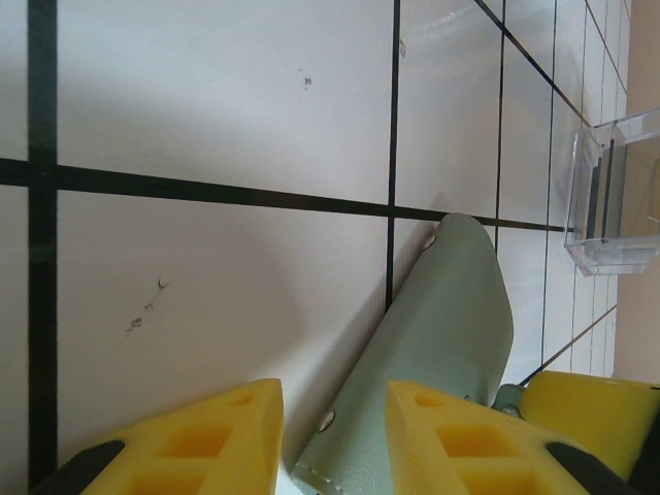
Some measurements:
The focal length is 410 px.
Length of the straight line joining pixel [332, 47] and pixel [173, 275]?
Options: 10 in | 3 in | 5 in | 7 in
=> 3 in
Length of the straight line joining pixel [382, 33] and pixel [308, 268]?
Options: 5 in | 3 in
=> 3 in
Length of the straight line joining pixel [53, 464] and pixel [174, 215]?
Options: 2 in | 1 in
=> 2 in
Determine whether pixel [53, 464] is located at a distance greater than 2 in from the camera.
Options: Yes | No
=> Yes
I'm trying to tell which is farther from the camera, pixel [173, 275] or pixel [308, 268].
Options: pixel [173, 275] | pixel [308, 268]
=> pixel [308, 268]
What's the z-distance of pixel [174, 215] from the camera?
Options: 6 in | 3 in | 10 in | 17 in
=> 3 in
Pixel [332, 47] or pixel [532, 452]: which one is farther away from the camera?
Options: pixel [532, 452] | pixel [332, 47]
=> pixel [332, 47]
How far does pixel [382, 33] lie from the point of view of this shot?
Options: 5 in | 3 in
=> 5 in
